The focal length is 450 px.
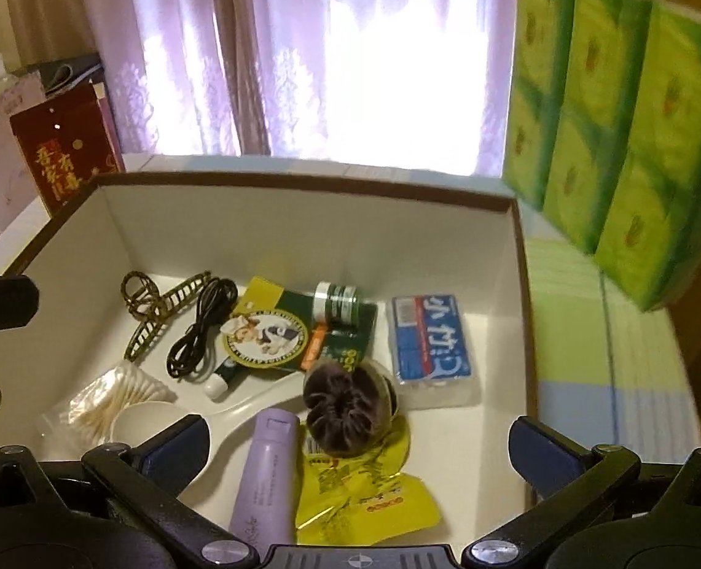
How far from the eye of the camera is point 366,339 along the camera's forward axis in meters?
0.337

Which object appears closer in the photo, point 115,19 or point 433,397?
point 433,397

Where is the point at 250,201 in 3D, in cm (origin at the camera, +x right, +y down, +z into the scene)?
(-7.3, -6.1, 32.9)

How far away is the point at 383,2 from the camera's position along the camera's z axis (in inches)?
42.26

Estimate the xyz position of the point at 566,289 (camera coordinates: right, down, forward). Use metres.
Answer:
(0.194, 0.003, 0.381)

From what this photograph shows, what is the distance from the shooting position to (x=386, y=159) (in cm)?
141.8

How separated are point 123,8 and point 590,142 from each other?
144.8 centimetres

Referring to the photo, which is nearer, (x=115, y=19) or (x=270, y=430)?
(x=270, y=430)

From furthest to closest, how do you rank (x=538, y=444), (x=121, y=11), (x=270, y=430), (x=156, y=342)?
(x=121, y=11)
(x=156, y=342)
(x=270, y=430)
(x=538, y=444)

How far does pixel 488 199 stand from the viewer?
289 millimetres

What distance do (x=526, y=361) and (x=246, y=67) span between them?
1.289 meters

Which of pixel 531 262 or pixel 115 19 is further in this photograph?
pixel 115 19

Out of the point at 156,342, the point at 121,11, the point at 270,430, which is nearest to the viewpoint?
the point at 270,430

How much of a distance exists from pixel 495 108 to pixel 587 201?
982 mm

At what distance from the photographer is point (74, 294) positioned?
1.070ft

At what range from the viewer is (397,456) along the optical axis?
270mm

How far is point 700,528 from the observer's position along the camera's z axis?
48mm

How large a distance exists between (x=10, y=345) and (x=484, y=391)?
0.341 meters

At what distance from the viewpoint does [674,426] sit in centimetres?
27.1

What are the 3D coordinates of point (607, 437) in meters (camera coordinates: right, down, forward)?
(0.182, 0.107, 0.275)

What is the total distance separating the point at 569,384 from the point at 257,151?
1301 millimetres

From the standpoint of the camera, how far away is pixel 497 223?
0.969ft

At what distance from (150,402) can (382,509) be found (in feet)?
0.559
